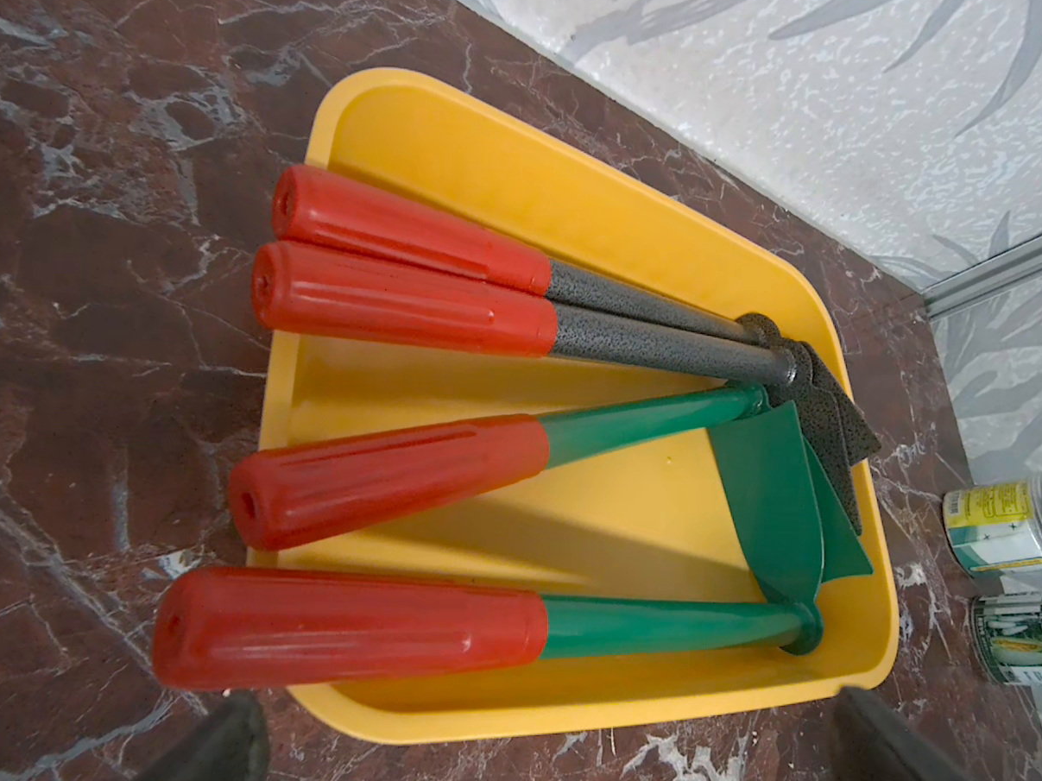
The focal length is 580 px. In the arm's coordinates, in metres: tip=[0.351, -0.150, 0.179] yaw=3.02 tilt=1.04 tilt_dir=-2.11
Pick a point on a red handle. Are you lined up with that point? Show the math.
Red handle: pixel (305, 493)
Spot straight below the gripper: (357, 707)
Error right in the picture ≈ -0.029 m
Error up in the picture ≈ 0.049 m
Picture right, in the arm's axes = (cos(yaw), sin(yaw)) = (cos(3.02), sin(3.02)) = (-0.993, 0.121)
Picture up, in the arm's axes = (-sin(yaw), cos(yaw)) = (-0.121, -0.993)
Move = error right × picture right + error up × picture up = -0.029 × (-0.993, 0.121) + 0.049 × (-0.121, -0.993) = (0.023, -0.052) m
Target = tip + move = (0.351, -0.150) + (0.023, -0.052) = (0.374, -0.202) m
Distance to move = √(0.023² + (-0.052)²) = 0.057 m
Lined up (within 0.02 m)? 0.057 ≥ 0.02, so no
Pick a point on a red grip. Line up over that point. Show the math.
Red grip: pixel (253, 629)
Spot straight below the gripper: (357, 707)
Error right in the picture ≈ -0.035 m
Error up in the picture ≈ 0.017 m
Picture right, in the arm's axes = (cos(yaw), sin(yaw)) = (cos(3.02), sin(3.02)) = (-0.993, 0.121)
Picture up, in the arm's axes = (-sin(yaw), cos(yaw)) = (-0.121, -0.993)
Move = error right × picture right + error up × picture up = -0.035 × (-0.993, 0.121) + 0.017 × (-0.121, -0.993) = (0.033, -0.021) m
Target = tip + move = (0.351, -0.150) + (0.033, -0.021) = (0.384, -0.171) m
Distance to move = √(0.033² + (-0.021)²) = 0.039 m
Lined up before moving (within 0.02 m)? 0.039 ≥ 0.02, so no
